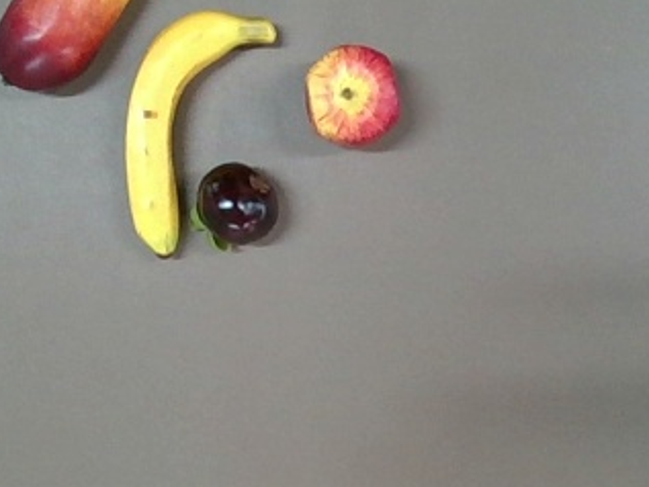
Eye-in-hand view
Give your best guess for how wide the apple at (351, 95) is. [millimeters] Number only.
65

Could you work out the distance between the yellow banana at (168, 117) and the apple at (351, 95) (millimeters)? Number only.
139

